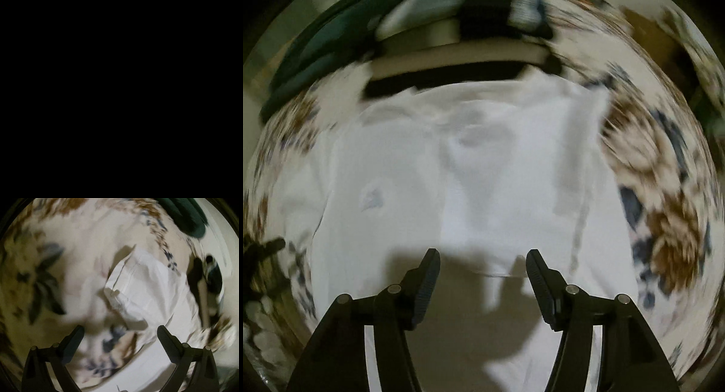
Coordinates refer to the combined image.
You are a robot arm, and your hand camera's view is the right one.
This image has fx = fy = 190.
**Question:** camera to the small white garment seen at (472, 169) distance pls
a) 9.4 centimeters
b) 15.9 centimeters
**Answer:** b

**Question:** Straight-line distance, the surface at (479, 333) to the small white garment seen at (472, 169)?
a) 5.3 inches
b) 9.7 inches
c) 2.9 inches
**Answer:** a

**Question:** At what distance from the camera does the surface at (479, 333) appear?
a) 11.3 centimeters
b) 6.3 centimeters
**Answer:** a

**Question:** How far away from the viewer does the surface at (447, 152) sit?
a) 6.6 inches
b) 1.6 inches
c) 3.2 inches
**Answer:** a

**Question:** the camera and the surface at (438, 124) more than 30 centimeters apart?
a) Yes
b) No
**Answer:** b

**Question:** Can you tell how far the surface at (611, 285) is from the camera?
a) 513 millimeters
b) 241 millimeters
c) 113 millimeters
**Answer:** c

